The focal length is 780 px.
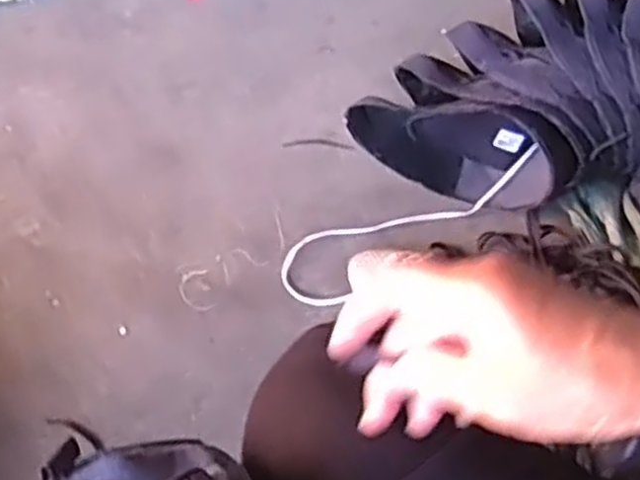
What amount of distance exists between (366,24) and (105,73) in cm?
33.1

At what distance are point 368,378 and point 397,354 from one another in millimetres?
21

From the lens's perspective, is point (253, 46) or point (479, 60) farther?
point (253, 46)

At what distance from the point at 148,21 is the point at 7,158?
0.790ft

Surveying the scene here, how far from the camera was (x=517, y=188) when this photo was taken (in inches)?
33.00

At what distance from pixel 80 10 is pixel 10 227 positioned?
0.30 meters

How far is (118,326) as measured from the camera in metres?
0.85

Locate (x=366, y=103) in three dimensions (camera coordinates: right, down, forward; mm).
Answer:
(49, -145, 812)

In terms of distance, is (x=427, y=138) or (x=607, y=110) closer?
(x=607, y=110)

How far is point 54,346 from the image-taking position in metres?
0.85

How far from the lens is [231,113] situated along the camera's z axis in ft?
3.08

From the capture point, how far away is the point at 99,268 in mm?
867

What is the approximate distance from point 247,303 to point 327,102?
10.43 inches

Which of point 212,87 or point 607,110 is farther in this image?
point 212,87

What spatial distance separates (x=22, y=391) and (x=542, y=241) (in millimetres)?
569

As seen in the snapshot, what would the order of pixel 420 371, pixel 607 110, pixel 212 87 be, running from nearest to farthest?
1. pixel 420 371
2. pixel 607 110
3. pixel 212 87

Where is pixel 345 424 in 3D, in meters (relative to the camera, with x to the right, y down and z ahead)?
(0.012, 0.086, 0.370)

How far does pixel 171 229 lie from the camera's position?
0.88 metres

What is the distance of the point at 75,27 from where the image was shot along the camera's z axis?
3.247 ft

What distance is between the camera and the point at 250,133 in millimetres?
929

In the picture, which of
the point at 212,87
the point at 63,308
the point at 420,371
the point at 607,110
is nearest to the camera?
the point at 420,371

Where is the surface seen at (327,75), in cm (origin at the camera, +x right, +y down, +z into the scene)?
(1.0, -20.3, 95.0)

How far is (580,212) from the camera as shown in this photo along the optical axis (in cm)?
85.4
